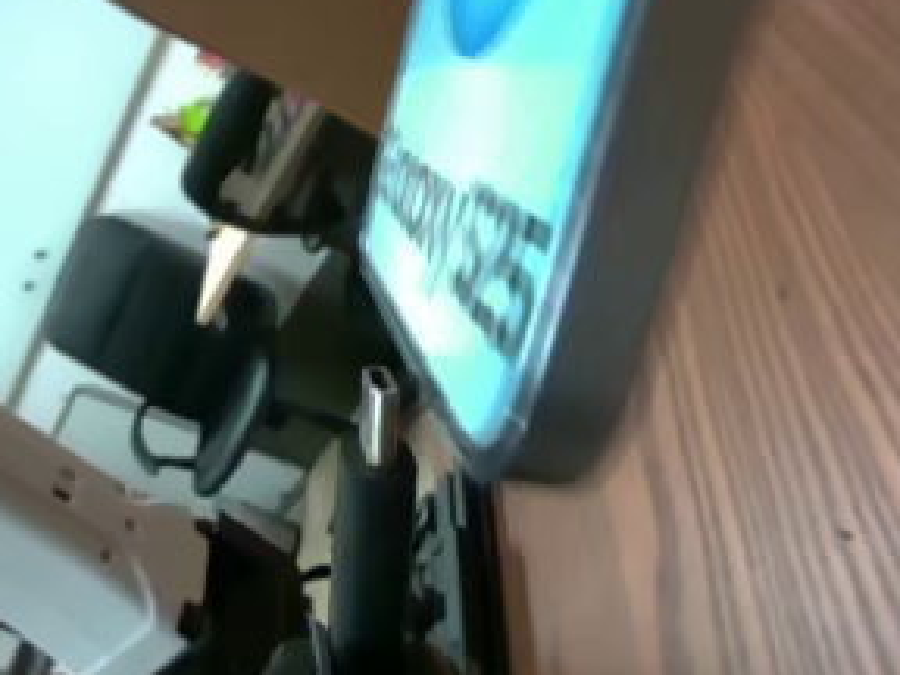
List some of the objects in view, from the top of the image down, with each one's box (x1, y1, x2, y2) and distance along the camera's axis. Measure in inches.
black office chair: [181, 69, 375, 250], 79.1 in
black office chair: [44, 216, 350, 497], 117.1 in

